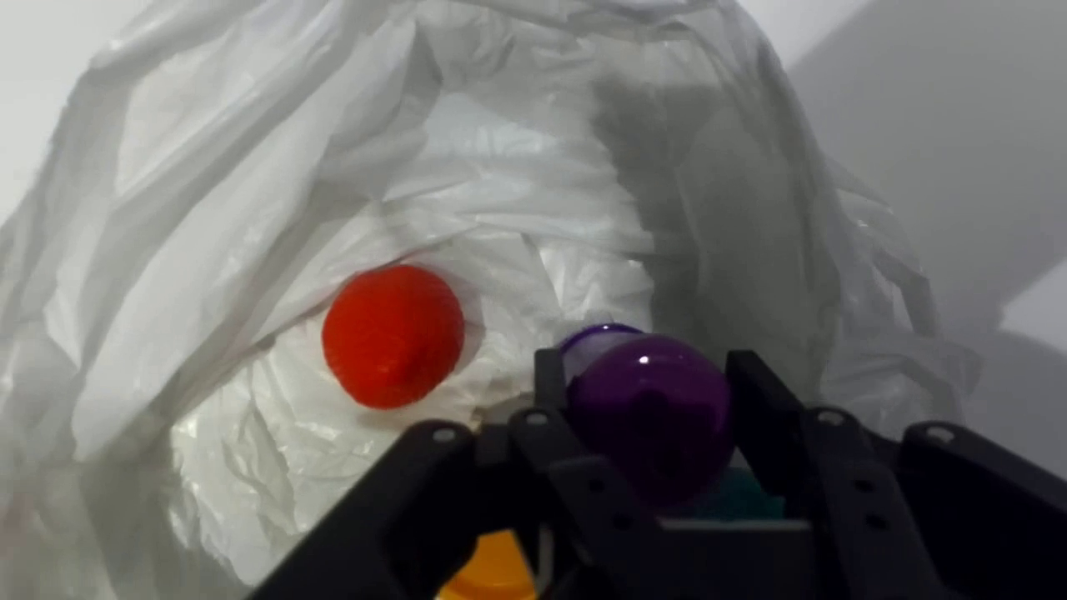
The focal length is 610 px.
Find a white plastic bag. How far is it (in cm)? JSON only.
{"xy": [553, 148], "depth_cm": 19.9}
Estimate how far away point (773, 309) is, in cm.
19.2
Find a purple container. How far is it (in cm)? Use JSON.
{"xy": [646, 390], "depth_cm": 15.6}
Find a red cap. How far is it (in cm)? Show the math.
Pixel: (394, 317)
Edges: (335, 374), (452, 293)
Size in the image = √((452 − 335)² + (374 − 293)²) = 142 px
Real size ≈ 4.4 cm
Distance = focal length × real size ÷ size in the image = 610 × 4.4 ÷ 142 = 18.9 cm
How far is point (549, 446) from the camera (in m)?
0.12
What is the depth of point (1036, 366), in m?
0.24
